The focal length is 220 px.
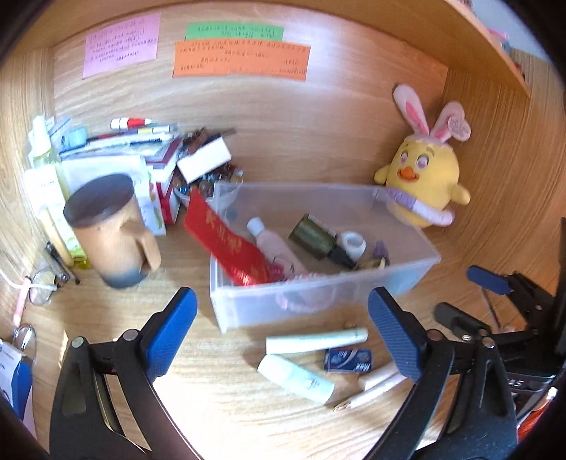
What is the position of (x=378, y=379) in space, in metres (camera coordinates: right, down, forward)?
(0.093, 0.146, 0.158)

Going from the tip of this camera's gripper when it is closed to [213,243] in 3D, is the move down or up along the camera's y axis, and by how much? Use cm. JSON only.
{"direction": "up", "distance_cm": 2.3}

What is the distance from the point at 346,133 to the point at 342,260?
243 mm

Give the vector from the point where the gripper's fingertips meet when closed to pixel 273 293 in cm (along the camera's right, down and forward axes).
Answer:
(-0.7, 1.6, 3.4)

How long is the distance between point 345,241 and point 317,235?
46mm

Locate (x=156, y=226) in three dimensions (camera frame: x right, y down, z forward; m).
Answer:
(-0.181, -0.003, 0.274)

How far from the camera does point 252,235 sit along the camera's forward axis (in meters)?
0.29

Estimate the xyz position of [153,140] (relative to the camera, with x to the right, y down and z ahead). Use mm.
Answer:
(-157, -107, 214)

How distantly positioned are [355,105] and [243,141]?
210 mm

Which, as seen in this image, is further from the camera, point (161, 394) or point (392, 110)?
point (392, 110)

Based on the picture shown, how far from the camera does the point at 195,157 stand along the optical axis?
0.27 meters

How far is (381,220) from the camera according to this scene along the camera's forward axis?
32.7cm

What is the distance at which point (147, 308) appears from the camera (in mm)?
197

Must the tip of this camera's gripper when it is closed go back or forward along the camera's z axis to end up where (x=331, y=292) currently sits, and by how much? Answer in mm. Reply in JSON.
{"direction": "forward", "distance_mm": 59}

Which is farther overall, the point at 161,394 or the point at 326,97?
the point at 326,97

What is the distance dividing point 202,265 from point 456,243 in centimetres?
46.8

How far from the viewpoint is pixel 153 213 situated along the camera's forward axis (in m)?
0.26

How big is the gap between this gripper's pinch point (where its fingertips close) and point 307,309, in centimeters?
9.5

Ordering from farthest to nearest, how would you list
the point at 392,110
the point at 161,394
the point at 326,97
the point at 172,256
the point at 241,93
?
the point at 392,110
the point at 326,97
the point at 241,93
the point at 172,256
the point at 161,394

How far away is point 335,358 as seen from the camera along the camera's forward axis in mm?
180

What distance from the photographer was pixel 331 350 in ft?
0.61

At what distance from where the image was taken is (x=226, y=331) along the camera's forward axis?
0.20 metres

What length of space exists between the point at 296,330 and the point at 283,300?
0.184ft

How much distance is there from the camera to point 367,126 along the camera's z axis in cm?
36.0

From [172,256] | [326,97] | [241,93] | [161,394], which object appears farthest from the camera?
[326,97]

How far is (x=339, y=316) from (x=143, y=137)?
0.32m

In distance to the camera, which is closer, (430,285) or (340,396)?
(340,396)
